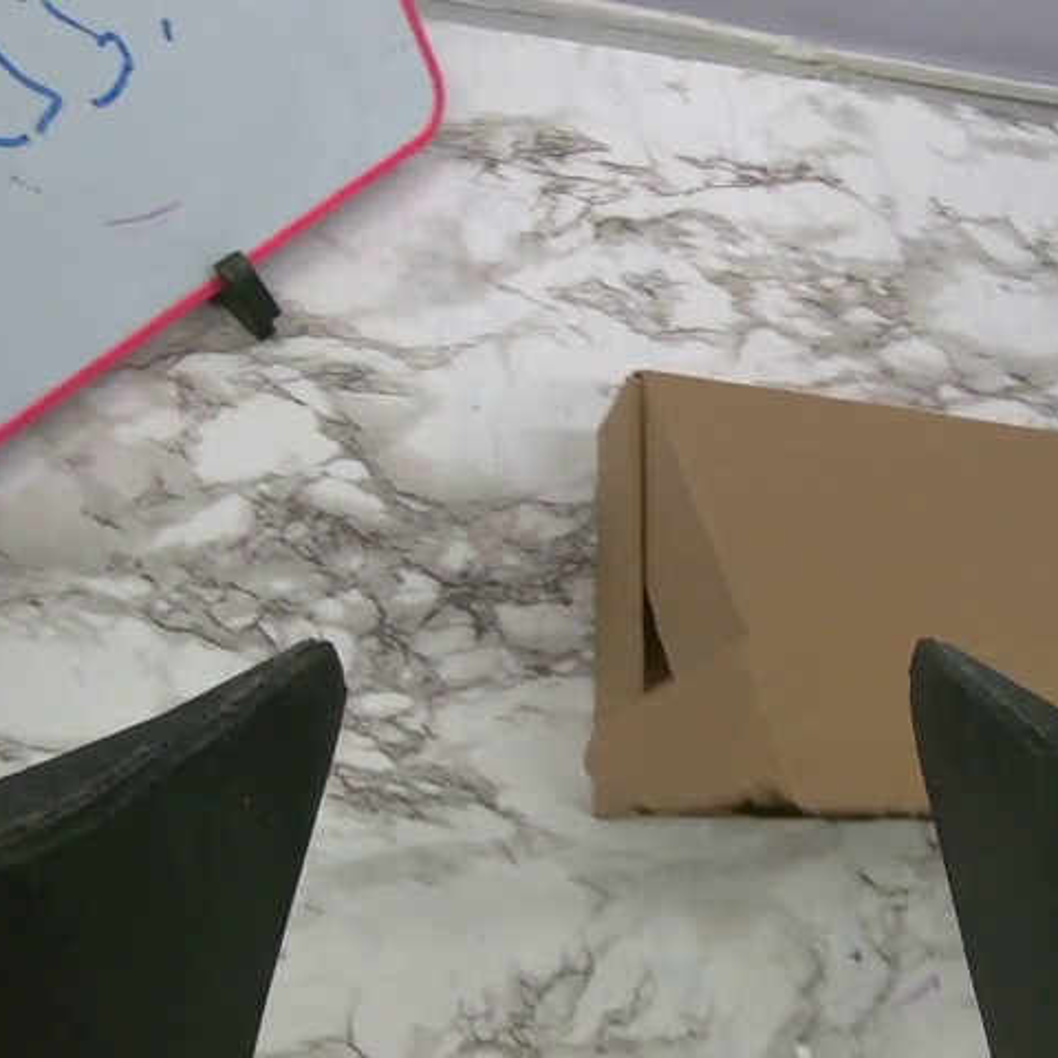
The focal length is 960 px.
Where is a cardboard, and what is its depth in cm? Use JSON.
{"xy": [827, 530], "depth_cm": 32.4}
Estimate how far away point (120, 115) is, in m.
0.355
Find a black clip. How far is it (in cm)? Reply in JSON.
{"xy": [243, 296], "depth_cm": 40.3}
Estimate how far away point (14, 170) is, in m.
0.335
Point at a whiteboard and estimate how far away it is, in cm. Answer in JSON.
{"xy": [9, 159], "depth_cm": 33.4}
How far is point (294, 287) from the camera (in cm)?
44.1
